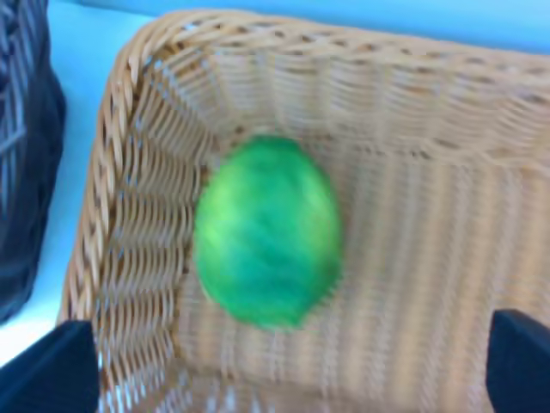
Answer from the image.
[INFO] width of the green fruit: 0.060 meters.
[INFO] the green fruit depth value: 0.198 meters.
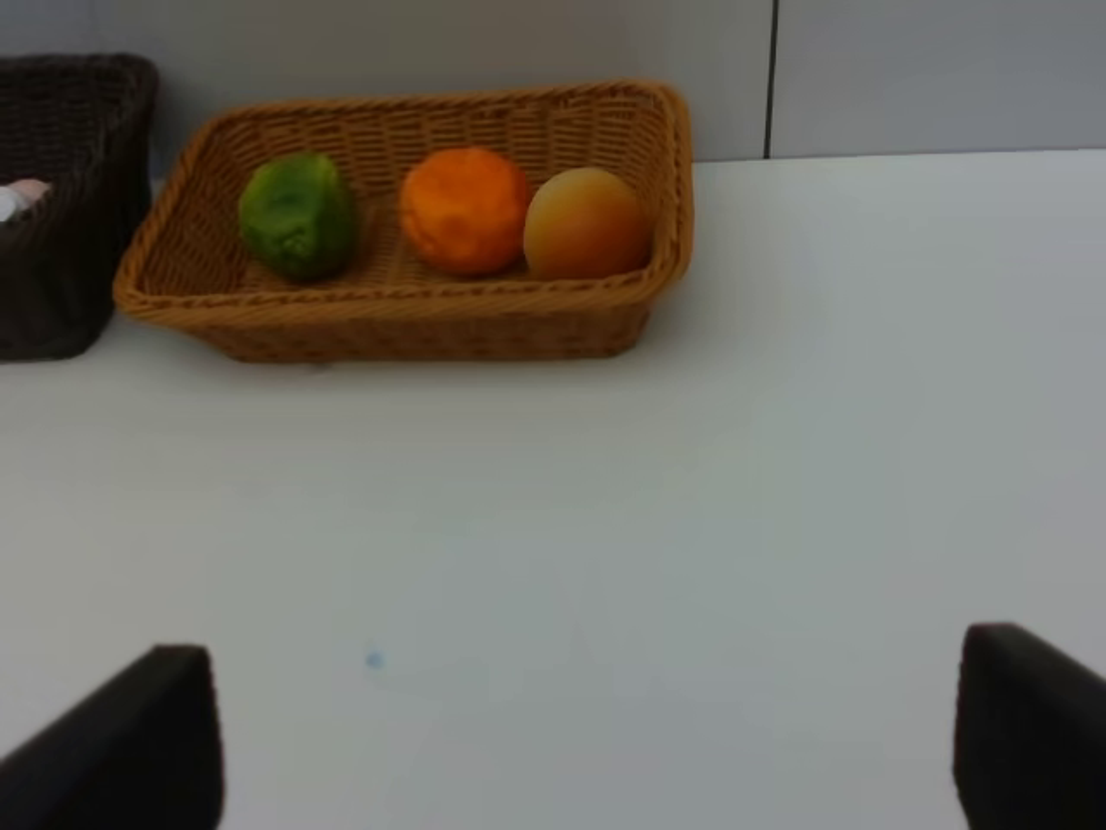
[INFO] the basket at (x=190, y=277) depth value: 0.586 meters.
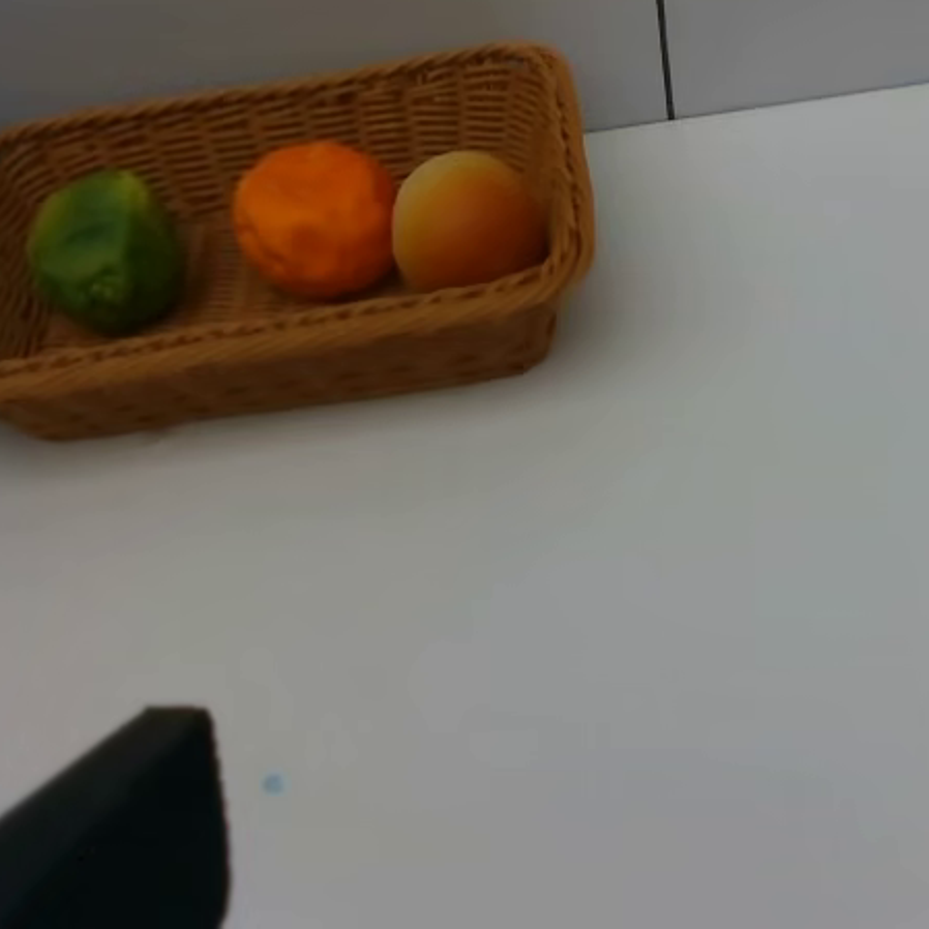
[INFO] the green fruit depth value: 0.545 meters.
